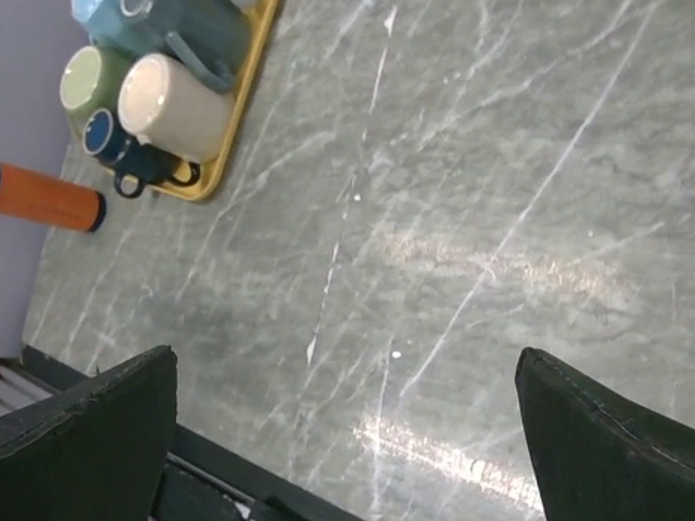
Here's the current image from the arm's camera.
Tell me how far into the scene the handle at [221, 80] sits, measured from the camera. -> Approx. 58.9 cm
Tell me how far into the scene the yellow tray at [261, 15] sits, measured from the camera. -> Approx. 61.3 cm
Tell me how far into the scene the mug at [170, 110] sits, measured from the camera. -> Approx. 55.9 cm
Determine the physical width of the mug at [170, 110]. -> Approx. 7.7 cm
